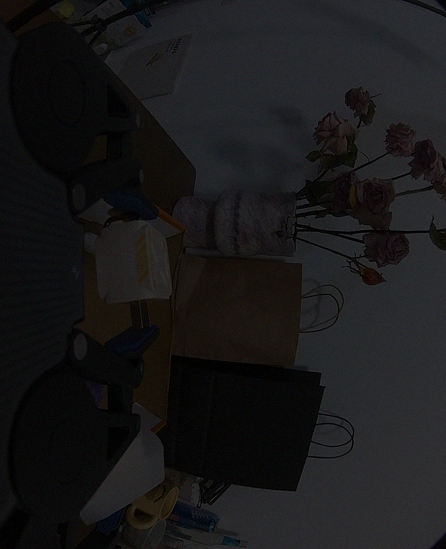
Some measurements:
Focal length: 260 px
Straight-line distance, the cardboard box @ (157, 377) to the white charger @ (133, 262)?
0.324 m

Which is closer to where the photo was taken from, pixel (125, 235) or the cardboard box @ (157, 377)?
Pixel (125, 235)

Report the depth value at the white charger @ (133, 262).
0.122 m

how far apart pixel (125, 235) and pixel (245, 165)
0.544 m

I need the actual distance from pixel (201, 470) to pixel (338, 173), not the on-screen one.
0.667 m

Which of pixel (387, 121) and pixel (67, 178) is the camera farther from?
Pixel (387, 121)

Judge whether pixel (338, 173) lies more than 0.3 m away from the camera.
Yes

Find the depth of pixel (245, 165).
0.594 m

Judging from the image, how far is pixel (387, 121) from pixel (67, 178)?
0.773 m

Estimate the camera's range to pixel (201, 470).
0.410 m

